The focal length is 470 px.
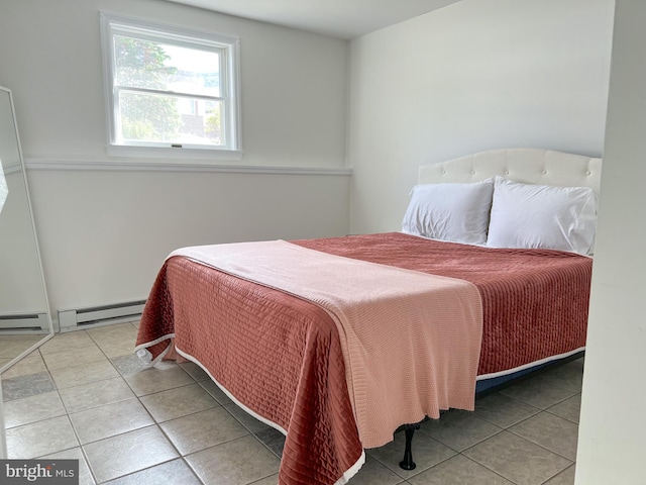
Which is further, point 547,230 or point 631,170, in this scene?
point 547,230

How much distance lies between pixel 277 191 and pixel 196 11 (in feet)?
4.90

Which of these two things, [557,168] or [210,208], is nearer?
[557,168]

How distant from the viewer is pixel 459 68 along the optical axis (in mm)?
3400

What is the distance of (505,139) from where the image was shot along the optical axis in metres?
3.16

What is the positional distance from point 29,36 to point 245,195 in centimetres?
176

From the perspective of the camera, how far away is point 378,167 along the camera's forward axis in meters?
4.14

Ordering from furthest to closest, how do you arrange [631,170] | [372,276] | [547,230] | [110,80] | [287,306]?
[110,80] → [547,230] → [372,276] → [287,306] → [631,170]

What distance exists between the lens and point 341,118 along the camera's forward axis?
4.38m

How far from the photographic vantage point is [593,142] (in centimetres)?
269

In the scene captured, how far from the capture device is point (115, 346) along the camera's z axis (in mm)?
2869

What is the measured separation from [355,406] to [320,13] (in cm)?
314

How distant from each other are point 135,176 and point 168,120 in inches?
20.5

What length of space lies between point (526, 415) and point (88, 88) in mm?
3247

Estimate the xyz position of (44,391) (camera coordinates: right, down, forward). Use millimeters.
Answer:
(-1335, 715, 2236)

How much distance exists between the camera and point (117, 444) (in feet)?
5.90

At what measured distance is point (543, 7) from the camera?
287 cm

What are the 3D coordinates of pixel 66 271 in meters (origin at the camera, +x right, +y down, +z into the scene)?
(-1.74, 0.20, 3.16)

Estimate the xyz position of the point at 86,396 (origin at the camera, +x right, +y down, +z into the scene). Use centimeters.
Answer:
(-112, 73, 220)

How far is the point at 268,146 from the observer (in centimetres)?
397

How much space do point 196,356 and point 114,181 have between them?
165 centimetres

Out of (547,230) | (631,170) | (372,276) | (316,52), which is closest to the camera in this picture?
(631,170)

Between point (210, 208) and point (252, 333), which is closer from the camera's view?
point (252, 333)
